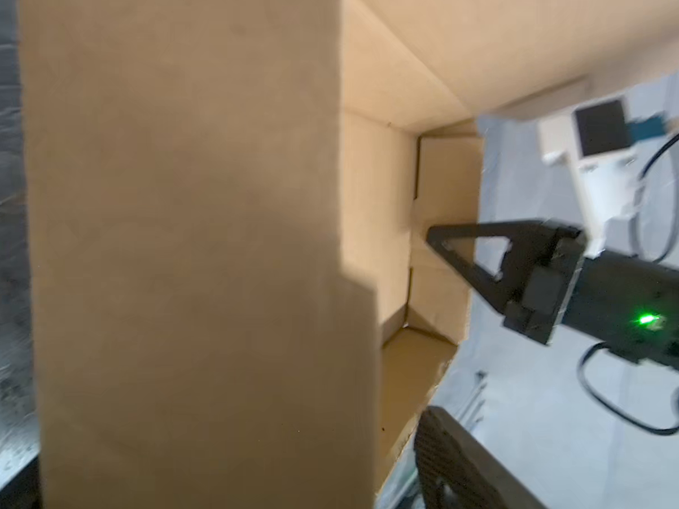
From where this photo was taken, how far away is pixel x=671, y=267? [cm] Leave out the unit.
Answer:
27.3
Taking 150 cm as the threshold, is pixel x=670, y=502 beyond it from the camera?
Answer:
no
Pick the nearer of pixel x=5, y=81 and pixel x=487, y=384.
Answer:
pixel x=5, y=81
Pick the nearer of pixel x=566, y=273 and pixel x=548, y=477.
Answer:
pixel x=566, y=273
